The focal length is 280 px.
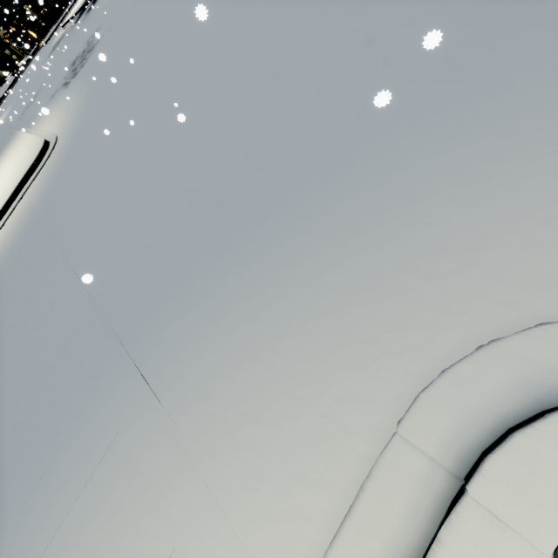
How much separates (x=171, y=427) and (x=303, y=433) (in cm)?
149

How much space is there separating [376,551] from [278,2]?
25.2ft

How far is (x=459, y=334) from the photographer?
6.07ft

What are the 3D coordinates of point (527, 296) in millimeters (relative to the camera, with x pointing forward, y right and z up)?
(1736, 1544, -111)

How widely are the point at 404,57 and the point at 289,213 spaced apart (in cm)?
208

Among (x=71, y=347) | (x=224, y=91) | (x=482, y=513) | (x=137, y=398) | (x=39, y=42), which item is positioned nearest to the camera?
(x=482, y=513)

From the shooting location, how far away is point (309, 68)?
3.88 m

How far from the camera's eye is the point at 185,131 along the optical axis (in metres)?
5.25

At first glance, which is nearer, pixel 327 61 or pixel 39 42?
pixel 327 61

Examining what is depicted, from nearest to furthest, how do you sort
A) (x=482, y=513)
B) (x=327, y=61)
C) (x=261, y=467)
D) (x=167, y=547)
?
(x=482, y=513) < (x=261, y=467) < (x=167, y=547) < (x=327, y=61)

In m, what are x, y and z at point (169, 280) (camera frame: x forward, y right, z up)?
(3.75, -1.47, -0.02)

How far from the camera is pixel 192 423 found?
2701 millimetres

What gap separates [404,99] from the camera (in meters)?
2.79

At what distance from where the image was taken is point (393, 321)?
82.5 inches

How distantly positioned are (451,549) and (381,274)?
5.34ft

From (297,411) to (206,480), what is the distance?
1.06 meters

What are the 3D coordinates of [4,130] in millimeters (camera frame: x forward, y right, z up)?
(23250, -22850, 12388)

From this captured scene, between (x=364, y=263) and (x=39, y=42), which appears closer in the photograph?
(x=364, y=263)

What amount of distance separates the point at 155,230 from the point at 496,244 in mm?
4319

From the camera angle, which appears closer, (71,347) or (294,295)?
(294,295)

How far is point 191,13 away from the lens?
26.3ft

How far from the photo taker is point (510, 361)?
1612 mm

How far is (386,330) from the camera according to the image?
2.10 meters
